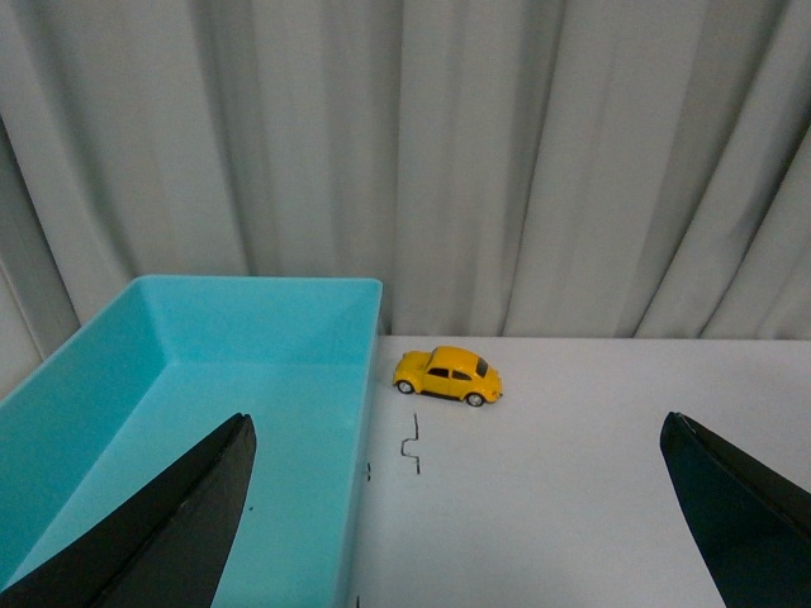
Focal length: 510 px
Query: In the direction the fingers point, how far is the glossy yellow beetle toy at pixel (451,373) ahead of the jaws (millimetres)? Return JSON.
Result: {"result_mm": 303}
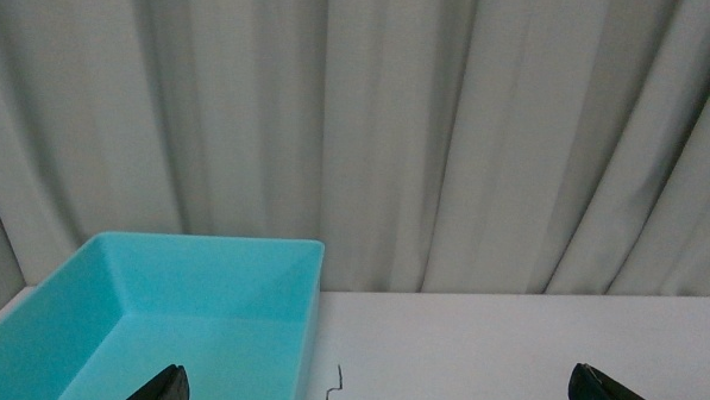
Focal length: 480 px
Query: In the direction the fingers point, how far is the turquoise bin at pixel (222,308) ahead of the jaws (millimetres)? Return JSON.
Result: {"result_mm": 360}
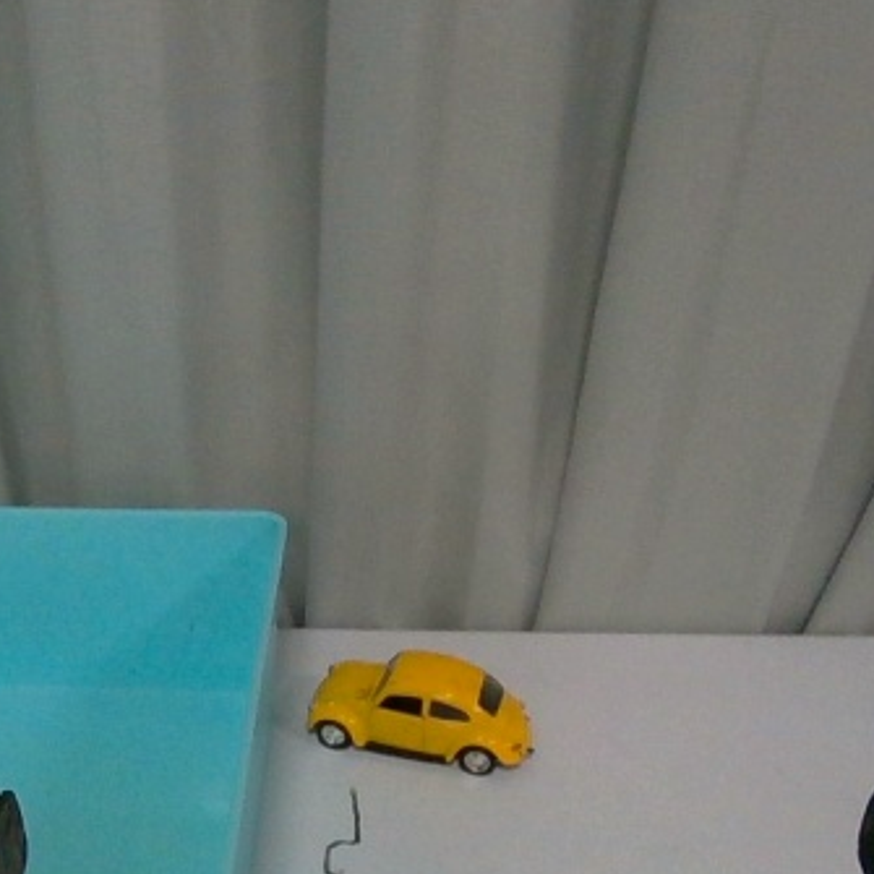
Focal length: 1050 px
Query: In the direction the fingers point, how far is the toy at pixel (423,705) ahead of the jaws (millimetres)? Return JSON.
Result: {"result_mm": 303}
